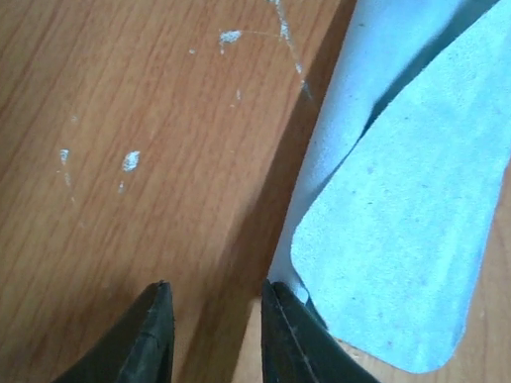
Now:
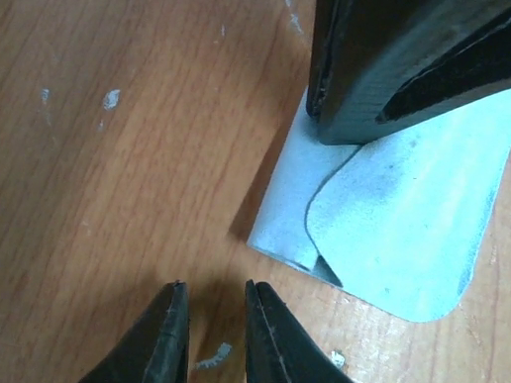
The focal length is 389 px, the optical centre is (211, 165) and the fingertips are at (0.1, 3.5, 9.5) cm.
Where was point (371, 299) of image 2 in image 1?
[375, 351]
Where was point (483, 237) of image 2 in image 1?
[473, 292]
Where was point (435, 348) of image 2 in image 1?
out of view
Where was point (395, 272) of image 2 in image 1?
[396, 326]
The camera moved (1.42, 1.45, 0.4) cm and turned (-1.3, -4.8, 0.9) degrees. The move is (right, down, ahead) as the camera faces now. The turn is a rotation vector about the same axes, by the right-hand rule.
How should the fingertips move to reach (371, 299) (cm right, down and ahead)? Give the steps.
Match in image 1: (375, 351)
Lens distortion: small
Corrected for the turn = (375, 351) rotated by (1.3, 4.8, -0.9) degrees = (416, 345)
Disparity in y = 345 - 299 = 46 px
Pixels from centre = 345 - 165 = 180 px
Depth = (focal length × move down - pixels from centre × move ahead) / disparity = (389 × 1.45 - 180 × 0.4) / 46 = (564.05 - 72) / 46 = 492.05 / 46 = 10.7 cm
Right of the camera = (x - centre x) × depth / focal length = (371 - 211) × 10.7 / 389 = 4.4 cm
Down from the camera = (y - centre y) × depth / focal length = (299 - 165) × 10.7 / 389 = 3.7 cm
Offset = (right, down, depth) - fingertips = (4.4, 3.7, 10.7) - (0.1, 3.5, 9.5) = (4.3, 0.2, 1.2) cm
Is that point where the fingertips would close? maybe
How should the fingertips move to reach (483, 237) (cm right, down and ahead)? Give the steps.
Match in image 1: (473, 292)
Lens distortion: small
Corrected for the turn = (473, 292) rotated by (1.3, 4.8, -0.9) degrees = (523, 285)
Disparity in y = 285 - 237 = 48 px
Pixels from centre = 285 - 165 = 120 px
Depth = (focal length × move down - pixels from centre × move ahead) / disparity = (389 × 1.45 - 120 × 0.4) / 48 = (564.05 - 48) / 48 = 516.05 / 48 = 10.8 cm
Right of the camera = (x - centre x) × depth / focal length = (483 - 211) × 10.8 / 389 = 7.6 cm
Down from the camera = (y - centre y) × depth / focal length = (237 - 165) × 10.8 / 389 = 2.0 cm
Offset = (right, down, depth) - fingertips = (7.6, 2.0, 10.8) - (0.1, 3.5, 9.5) = (7.5, -1.5, 1.3) cm
Is that point where the fingertips would close? no
